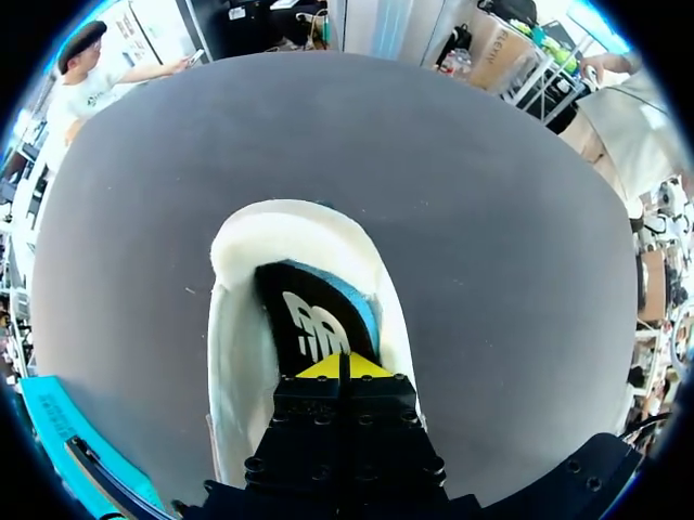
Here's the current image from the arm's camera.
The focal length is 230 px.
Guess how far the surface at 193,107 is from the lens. Depth: 19.7 cm.
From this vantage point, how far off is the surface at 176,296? Roughly 16.0 cm from the viewpoint.
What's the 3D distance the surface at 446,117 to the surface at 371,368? Approximately 26.5 cm.
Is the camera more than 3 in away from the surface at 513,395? Yes
